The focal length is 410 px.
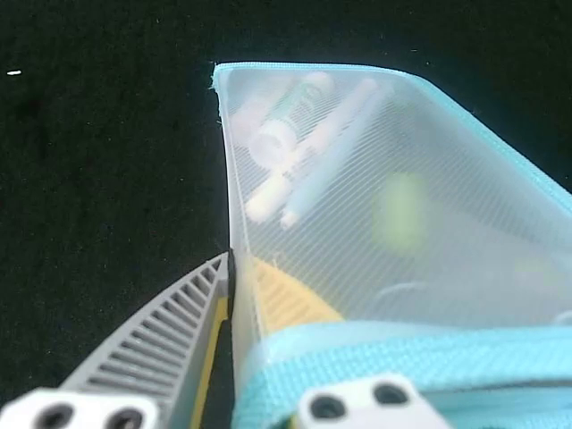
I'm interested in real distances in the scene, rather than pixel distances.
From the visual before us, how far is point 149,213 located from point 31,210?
6.6 cm

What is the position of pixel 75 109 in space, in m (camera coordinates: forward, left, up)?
(0.239, 0.117, 0.058)

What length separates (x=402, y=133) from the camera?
0.814 feet

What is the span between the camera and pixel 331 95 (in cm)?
25.1

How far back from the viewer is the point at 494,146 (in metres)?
0.234

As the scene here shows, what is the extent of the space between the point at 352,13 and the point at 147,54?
130 millimetres

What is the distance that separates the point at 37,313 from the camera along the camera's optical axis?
0.747 feet

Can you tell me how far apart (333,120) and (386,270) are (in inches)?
3.77

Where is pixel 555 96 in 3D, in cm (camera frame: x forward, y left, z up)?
(26.0, -17.9, 7.2)

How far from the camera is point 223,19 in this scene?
0.822 feet

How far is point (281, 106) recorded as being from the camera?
0.802ft

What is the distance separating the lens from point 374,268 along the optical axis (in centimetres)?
21.4

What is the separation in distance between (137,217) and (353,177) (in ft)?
0.416

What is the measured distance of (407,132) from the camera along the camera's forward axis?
248 mm

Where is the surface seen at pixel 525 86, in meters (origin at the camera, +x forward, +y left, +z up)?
(0.260, -0.159, 0.079)

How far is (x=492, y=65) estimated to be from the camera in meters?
0.261

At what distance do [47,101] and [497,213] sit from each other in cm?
26.3

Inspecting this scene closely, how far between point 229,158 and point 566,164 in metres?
0.211
